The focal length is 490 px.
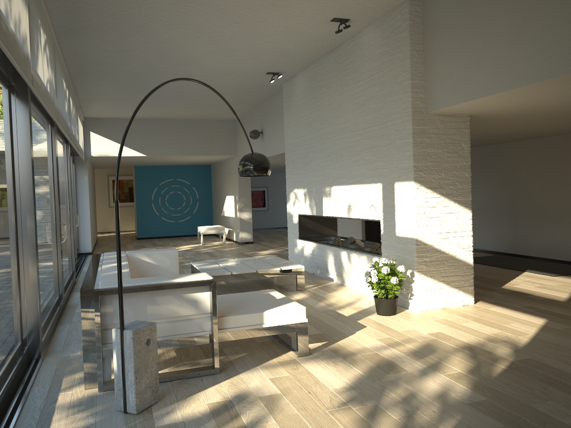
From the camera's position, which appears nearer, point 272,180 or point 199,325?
point 199,325

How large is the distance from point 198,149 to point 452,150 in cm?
785

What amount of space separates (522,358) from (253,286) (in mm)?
3738

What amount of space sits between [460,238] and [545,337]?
137 centimetres

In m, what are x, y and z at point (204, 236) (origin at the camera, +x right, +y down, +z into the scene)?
(-2.51, 0.88, 15.28)

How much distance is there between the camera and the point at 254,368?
3.44m

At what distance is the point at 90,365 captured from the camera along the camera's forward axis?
3.16m

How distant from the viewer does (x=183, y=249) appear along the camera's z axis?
37.9 feet

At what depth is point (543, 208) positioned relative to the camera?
307 inches

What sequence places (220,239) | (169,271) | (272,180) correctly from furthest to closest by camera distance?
(272,180)
(220,239)
(169,271)

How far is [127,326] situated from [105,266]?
4.76ft

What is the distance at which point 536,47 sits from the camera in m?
3.59

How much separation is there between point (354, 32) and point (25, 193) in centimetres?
392

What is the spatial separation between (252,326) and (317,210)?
376cm

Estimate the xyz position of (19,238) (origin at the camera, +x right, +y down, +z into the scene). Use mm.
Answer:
(-2012, 236, 3745)

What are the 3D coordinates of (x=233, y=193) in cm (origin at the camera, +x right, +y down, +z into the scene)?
(-132, -36, 1265)

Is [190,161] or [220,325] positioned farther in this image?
[190,161]

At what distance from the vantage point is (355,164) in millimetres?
5965

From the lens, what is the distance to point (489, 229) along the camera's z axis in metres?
8.93

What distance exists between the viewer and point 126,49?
6.09 metres

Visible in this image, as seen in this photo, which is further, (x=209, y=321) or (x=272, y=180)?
(x=272, y=180)

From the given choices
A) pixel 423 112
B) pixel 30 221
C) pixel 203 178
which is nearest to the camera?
pixel 30 221

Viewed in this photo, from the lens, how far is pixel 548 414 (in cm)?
260
